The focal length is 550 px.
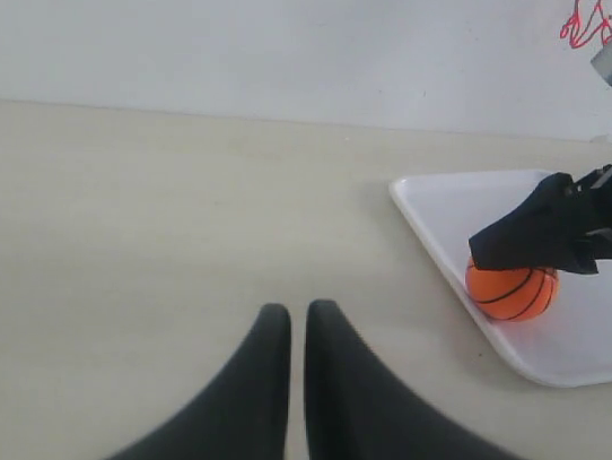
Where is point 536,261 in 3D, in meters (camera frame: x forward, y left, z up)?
(0.360, -0.147, -0.020)

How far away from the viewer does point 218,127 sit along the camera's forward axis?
2.176 feet

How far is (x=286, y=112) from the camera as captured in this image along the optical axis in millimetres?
688

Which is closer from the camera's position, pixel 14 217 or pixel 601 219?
pixel 601 219

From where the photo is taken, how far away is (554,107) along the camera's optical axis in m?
0.704

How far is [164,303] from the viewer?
1.330 ft

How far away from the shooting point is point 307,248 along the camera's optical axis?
475mm

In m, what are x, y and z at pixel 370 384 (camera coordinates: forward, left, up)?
(0.083, -0.010, -0.023)

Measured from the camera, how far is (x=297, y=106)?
684 millimetres

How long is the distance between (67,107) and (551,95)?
0.592 metres

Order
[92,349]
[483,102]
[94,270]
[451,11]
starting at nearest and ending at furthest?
[92,349] → [94,270] → [451,11] → [483,102]

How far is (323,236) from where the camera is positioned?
1.614 ft

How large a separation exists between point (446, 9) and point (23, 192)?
0.476m

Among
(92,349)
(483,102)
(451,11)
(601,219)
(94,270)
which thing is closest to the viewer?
(601,219)

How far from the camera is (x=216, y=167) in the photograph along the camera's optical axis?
57.9 centimetres

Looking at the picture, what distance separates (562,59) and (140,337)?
0.573 meters

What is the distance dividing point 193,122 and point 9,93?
223 mm

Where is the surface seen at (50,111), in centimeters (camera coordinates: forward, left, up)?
(66.0, 30.4, 14.1)

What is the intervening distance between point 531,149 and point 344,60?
25.9 centimetres

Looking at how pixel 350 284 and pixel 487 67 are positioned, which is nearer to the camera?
pixel 350 284

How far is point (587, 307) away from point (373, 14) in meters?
0.379

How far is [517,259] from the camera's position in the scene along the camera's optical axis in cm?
36.9

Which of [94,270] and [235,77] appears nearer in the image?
[94,270]
